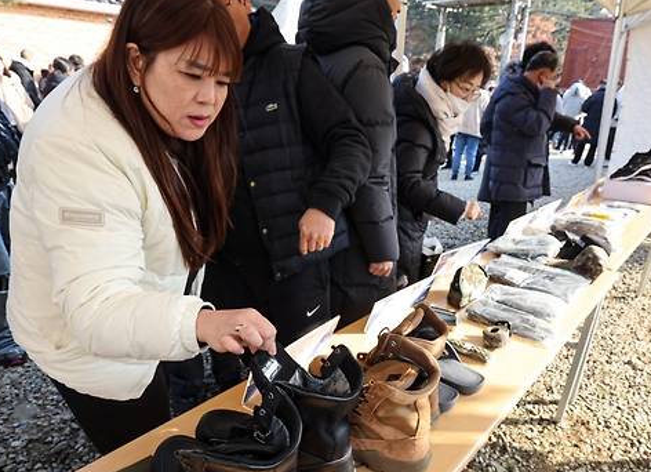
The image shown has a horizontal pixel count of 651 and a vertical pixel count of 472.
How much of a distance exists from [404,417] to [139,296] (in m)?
0.50

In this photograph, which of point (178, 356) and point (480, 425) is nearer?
point (178, 356)

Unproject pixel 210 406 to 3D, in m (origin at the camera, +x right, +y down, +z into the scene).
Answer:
(-0.26, 0.39, 1.10)

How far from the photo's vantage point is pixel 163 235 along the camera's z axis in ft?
3.13

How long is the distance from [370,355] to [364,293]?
699mm

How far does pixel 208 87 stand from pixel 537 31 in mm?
33261

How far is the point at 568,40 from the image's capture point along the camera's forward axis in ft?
62.7

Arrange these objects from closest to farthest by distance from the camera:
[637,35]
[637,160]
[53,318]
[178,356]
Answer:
[178,356] < [53,318] < [637,160] < [637,35]

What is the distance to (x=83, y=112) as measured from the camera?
823mm

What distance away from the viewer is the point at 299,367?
0.81 metres

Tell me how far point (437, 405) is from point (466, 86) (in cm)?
150

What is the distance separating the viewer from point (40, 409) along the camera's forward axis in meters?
2.35

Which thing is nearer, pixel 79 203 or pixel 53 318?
pixel 79 203

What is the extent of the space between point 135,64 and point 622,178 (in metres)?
3.08

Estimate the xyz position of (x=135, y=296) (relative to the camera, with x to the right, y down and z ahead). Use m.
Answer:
(-0.29, 0.09, 0.76)

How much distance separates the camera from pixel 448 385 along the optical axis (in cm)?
112

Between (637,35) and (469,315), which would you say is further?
(637,35)

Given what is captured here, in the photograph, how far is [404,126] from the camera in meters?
2.09

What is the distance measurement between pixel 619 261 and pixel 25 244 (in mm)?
2106

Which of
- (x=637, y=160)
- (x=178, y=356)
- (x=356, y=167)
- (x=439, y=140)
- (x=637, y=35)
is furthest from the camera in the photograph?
(x=637, y=35)

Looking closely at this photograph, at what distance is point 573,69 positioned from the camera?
1909cm

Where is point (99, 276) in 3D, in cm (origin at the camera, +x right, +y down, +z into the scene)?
(-34, 6, 75)

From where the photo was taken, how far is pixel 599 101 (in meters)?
8.94
